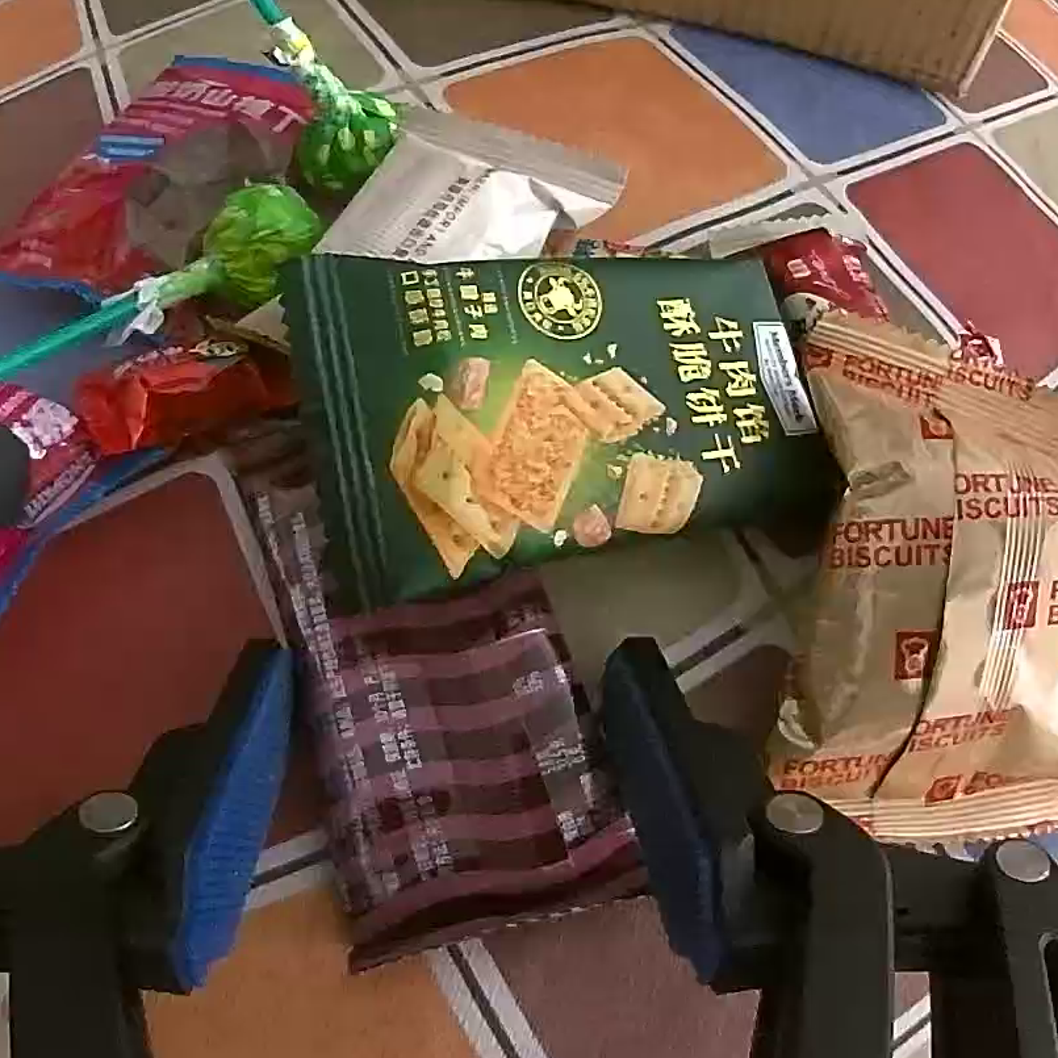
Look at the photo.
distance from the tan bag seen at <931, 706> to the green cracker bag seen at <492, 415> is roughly 76 mm
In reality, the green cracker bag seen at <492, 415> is 45 mm wide.
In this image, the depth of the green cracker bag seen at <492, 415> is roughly 112 mm.
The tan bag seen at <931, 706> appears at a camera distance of 94 mm.
